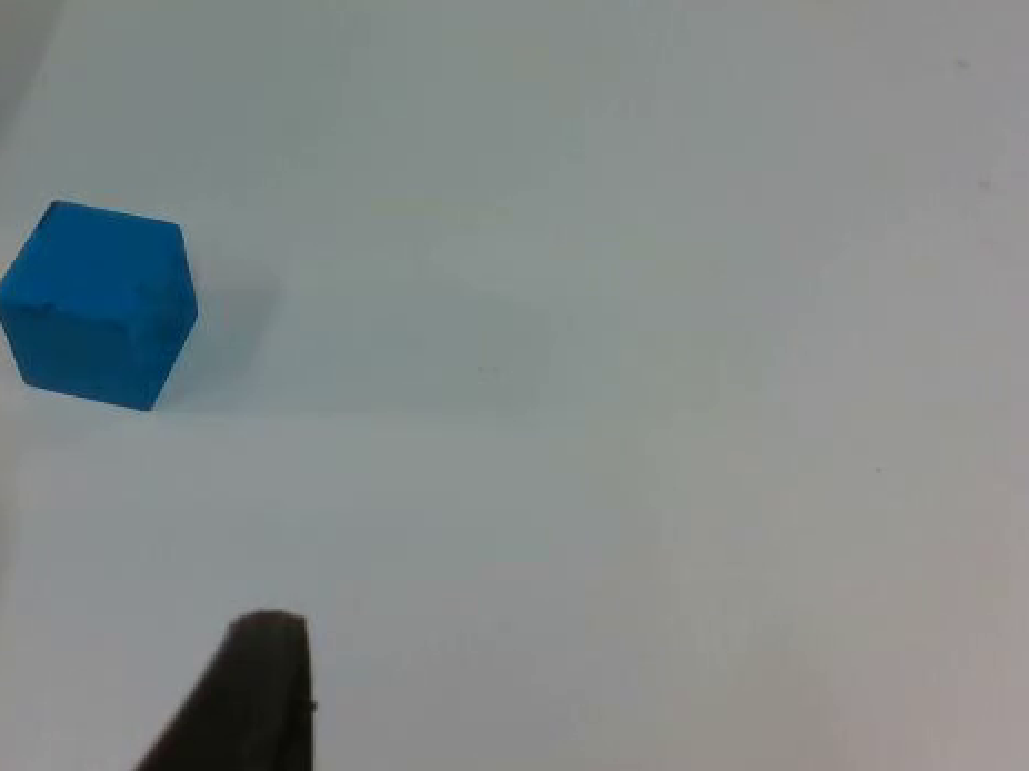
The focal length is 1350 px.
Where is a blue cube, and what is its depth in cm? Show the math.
Position in the image: (98, 305)
Endpoints: (76, 397), (115, 212)
Apparent size = √((115 − 76)² + (397 − 212)²) = 189 px
Real size ≈ 6.7 cm
Distance = focal length × real size / apparent size = 1350 × 6.7 / 189 = 47.9 cm
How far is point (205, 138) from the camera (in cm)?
57.2
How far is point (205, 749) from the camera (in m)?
0.090
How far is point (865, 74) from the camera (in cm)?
58.2
